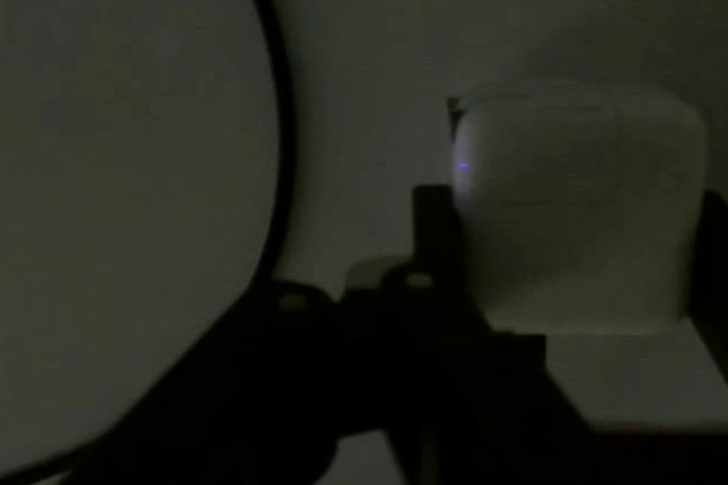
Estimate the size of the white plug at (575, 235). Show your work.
Physical span: about 4.6 cm
Edge pixels: (571, 335), (582, 84)
Apparent span = sqrt((582 - 571)^2 + (335 - 84)^2) = 251 px
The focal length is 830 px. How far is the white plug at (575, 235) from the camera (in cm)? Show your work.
Distance from the camera = focal length * physical span / apparent span = 830 * 4.6 / 251 = 15.2 cm
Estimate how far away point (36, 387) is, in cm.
20.5
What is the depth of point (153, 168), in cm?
18.8
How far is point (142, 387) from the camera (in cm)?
20.4
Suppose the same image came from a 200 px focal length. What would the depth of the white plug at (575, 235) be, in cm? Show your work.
Distance from the camera = focal length * physical span / apparent span = 200 * 4.6 / 251 = 3.7 cm
